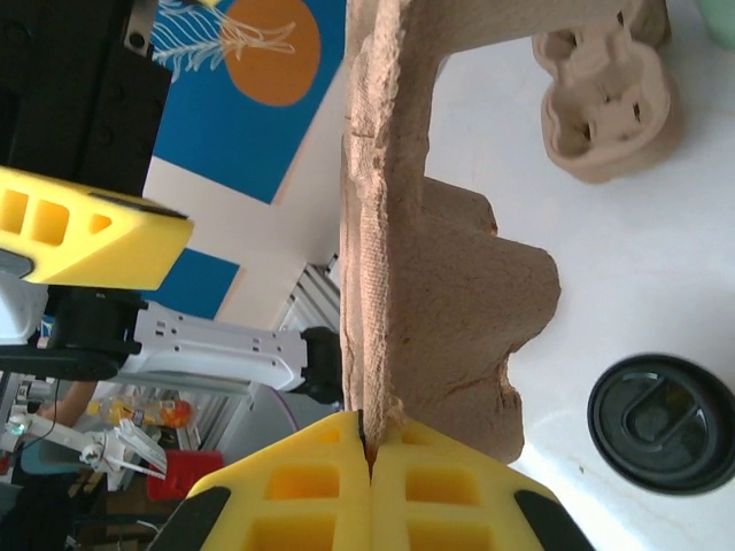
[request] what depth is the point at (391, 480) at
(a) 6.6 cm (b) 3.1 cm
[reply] a
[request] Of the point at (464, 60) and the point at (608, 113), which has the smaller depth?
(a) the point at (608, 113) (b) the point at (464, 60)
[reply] a
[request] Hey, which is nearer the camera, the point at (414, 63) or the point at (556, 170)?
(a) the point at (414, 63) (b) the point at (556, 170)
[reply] a
